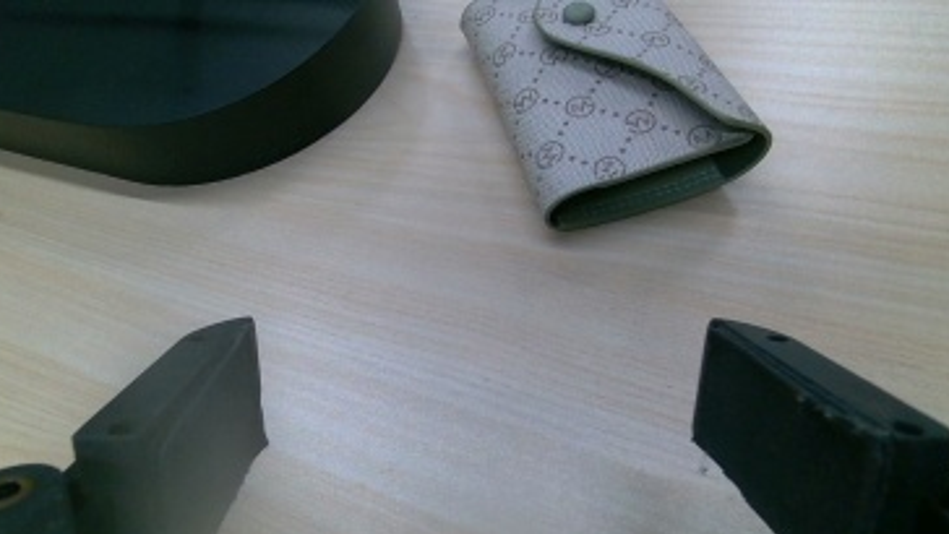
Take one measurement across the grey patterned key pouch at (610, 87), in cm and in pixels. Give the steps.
Actual size ≈ 6.0 cm
Opposite edges: (508, 131), (700, 49)
Size in pixels = √((700 − 508)² + (131 − 49)²) = 209 px
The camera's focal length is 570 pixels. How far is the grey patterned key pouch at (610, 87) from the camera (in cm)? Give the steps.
Depth = focal length × actual size / size in pixels = 570 × 6.0 / 209 = 16.4 cm
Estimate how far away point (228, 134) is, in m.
0.194
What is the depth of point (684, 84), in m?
0.156
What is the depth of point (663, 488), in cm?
13.2
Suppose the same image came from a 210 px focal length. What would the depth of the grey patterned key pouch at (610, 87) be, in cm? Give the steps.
Depth = focal length × actual size / size in pixels = 210 × 6.0 / 209 = 6.0 cm
